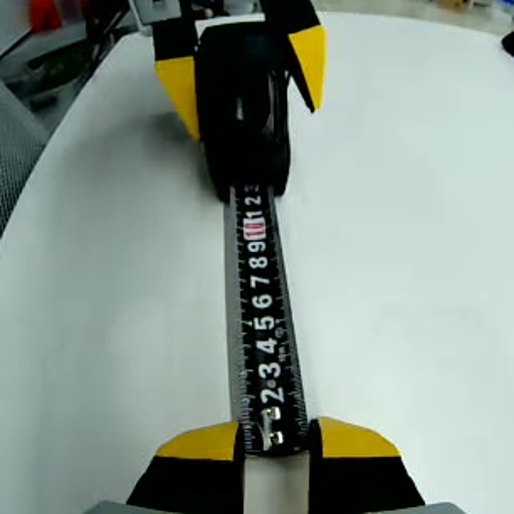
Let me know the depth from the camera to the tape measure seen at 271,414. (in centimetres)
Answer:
11.7
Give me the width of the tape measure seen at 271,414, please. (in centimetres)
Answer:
2.6
